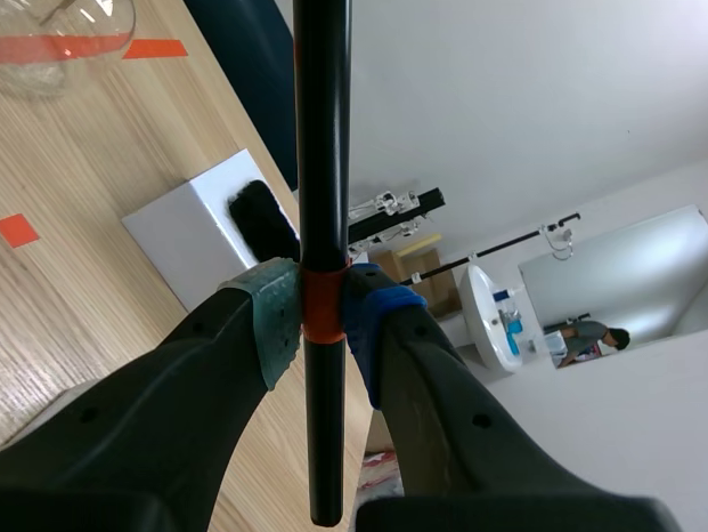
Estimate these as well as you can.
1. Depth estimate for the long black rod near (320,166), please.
Somewhere near 11.1 cm.
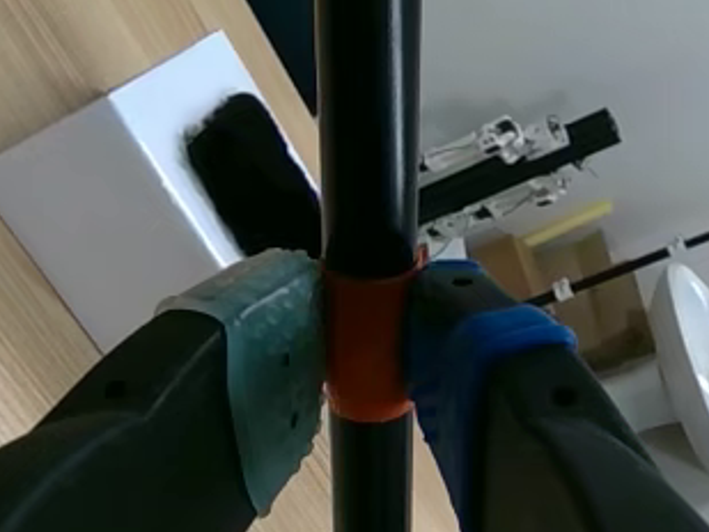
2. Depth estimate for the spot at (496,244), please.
Somewhere near 246.5 cm.
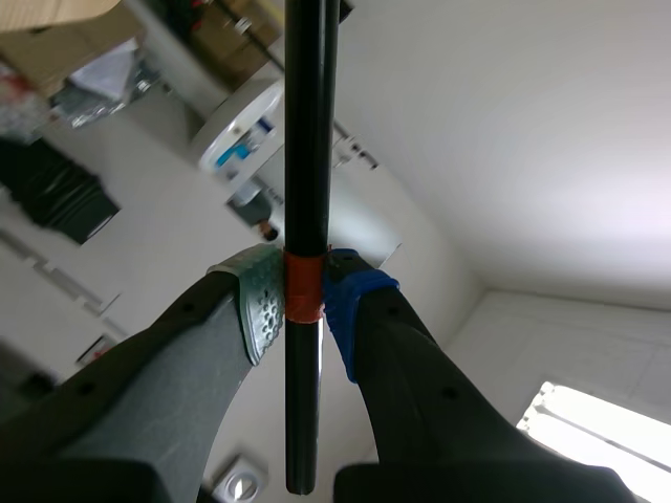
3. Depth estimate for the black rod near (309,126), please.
Somewhere near 10.3 cm.
